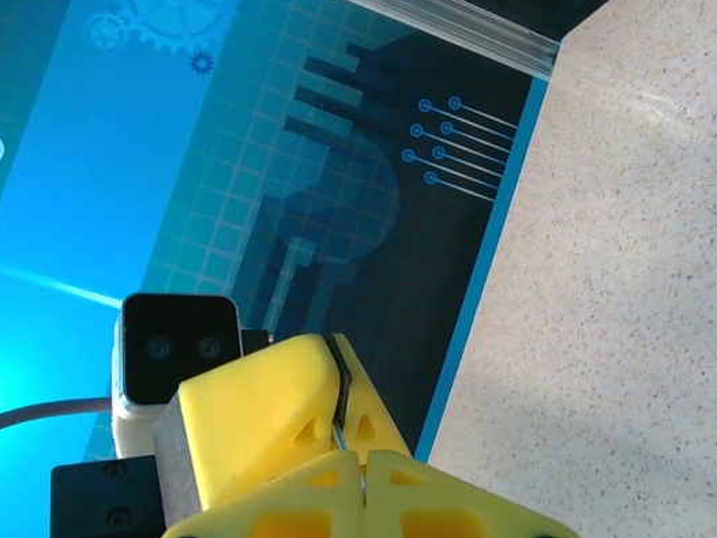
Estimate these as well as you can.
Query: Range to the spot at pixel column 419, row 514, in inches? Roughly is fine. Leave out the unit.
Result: 3
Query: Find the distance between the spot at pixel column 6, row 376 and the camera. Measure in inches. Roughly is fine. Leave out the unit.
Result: 25
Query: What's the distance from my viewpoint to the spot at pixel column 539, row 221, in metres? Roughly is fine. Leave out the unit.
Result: 0.58
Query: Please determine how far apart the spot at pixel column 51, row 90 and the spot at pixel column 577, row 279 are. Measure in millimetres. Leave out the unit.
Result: 647
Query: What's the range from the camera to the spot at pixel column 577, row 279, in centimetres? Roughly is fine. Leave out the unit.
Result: 46
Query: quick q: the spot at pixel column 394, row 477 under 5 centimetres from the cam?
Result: nope
